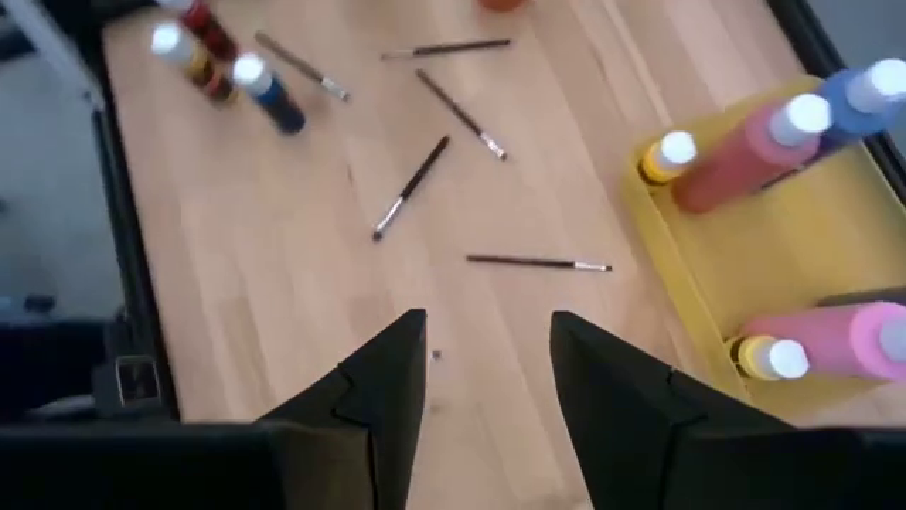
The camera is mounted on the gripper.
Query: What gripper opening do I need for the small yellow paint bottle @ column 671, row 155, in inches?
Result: About 1.2 inches across.
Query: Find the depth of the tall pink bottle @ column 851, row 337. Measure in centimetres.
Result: The tall pink bottle @ column 851, row 337 sits about 29.6 centimetres away.
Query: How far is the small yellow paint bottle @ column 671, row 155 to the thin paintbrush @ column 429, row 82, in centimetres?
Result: roughly 26.1 centimetres
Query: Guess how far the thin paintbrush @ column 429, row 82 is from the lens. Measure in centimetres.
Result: About 49.4 centimetres.
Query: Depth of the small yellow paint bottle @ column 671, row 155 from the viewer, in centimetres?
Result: Roughly 35.9 centimetres.
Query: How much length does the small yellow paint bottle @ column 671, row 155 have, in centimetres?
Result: About 5.2 centimetres.
